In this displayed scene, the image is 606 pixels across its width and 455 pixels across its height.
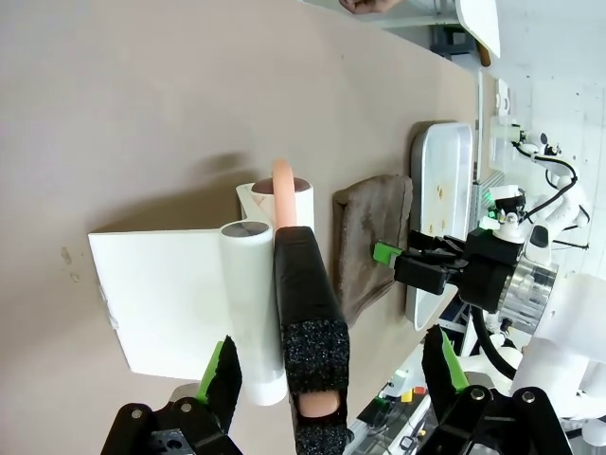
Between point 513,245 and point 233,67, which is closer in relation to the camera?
point 233,67

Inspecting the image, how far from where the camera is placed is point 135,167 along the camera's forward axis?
193mm

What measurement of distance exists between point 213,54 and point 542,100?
136.87 inches

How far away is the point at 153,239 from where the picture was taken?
0.567 ft

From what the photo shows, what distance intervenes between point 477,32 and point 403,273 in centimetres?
80.5

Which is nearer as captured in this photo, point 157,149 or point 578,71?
point 157,149

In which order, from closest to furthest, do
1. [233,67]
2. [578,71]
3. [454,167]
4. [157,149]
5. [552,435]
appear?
1. [552,435]
2. [157,149]
3. [233,67]
4. [454,167]
5. [578,71]

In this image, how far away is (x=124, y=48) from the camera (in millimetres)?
166

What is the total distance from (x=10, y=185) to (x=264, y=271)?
0.480 feet

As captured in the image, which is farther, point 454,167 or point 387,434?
point 387,434

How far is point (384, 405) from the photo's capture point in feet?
2.618

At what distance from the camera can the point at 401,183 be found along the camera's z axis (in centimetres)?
44.3

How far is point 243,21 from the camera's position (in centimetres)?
22.6

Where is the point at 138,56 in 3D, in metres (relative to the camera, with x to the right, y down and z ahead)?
(-0.101, -0.108, 0.175)

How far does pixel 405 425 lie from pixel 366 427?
0.179 meters

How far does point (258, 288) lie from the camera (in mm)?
161

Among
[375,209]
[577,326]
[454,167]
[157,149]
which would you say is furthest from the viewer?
[454,167]

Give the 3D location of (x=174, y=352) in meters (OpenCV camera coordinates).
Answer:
(-0.081, 0.075, 0.197)

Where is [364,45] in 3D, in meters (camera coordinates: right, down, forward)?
(0.070, -0.214, 0.349)

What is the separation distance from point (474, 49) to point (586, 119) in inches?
49.96

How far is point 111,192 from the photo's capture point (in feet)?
0.601

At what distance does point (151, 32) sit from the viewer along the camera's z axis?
17.6 centimetres

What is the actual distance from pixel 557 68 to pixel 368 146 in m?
3.329
